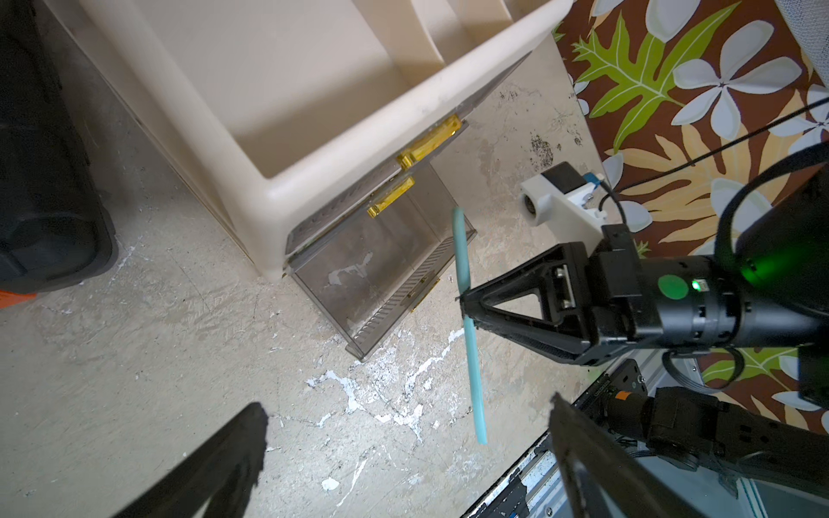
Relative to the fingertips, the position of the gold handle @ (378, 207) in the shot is higher.
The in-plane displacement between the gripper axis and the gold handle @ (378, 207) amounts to 26 millimeters left and 17 millimeters up.
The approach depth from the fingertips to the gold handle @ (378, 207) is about 152 millimeters.
